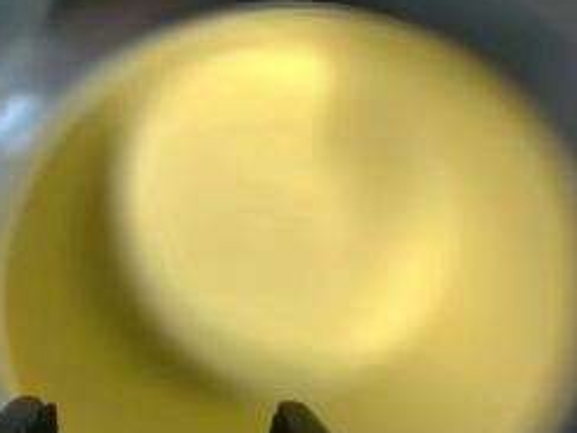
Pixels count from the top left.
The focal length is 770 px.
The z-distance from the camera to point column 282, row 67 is 7.5 inches.
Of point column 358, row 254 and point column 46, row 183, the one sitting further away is point column 358, row 254.
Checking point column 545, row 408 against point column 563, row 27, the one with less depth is point column 545, row 408.
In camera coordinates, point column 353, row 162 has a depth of 7.8 inches.
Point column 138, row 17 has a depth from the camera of 7.7 inches.
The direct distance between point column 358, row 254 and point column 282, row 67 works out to 2.0 inches.
